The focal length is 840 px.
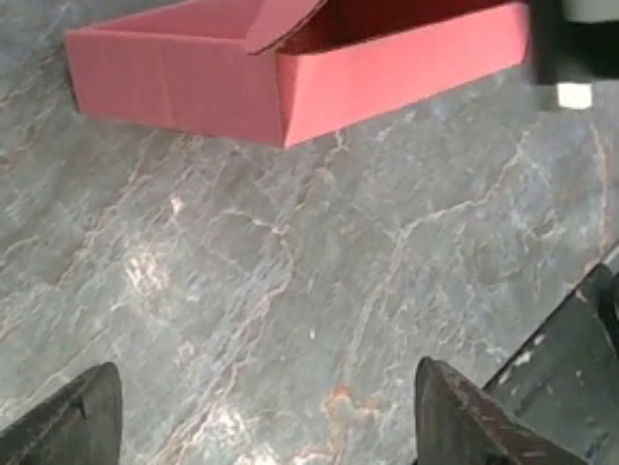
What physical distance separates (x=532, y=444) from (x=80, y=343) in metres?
0.156

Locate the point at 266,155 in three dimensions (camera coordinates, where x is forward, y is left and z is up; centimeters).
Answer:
(29.7, 1.5, 2.7)

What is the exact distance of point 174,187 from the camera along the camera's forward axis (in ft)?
0.873

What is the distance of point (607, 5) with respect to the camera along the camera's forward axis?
0.256 feet

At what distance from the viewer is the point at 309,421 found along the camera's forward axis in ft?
0.920

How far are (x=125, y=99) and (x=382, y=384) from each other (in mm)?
142

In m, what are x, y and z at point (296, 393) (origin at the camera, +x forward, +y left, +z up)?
(0.280, 0.004, -0.054)

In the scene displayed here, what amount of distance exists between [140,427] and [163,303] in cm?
3.8

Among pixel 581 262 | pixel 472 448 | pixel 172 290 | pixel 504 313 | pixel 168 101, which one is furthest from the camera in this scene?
pixel 581 262

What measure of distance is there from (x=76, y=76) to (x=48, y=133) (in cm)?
1.9

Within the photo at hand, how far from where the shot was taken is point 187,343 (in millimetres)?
255

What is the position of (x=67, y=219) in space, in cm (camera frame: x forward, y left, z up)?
(23.8, 6.9, 0.4)

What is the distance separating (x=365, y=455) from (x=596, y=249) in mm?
206

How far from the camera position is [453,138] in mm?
375

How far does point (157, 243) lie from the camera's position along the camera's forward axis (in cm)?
25.7

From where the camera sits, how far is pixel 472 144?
0.384 metres

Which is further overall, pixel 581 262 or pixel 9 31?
pixel 581 262

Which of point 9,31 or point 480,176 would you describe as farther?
point 480,176

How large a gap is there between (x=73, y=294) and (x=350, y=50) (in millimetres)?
101

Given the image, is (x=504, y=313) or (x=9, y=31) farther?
(x=504, y=313)

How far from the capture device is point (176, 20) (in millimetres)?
228

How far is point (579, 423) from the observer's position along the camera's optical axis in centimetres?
38.7

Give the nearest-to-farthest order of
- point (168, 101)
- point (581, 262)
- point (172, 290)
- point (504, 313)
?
point (168, 101), point (172, 290), point (504, 313), point (581, 262)
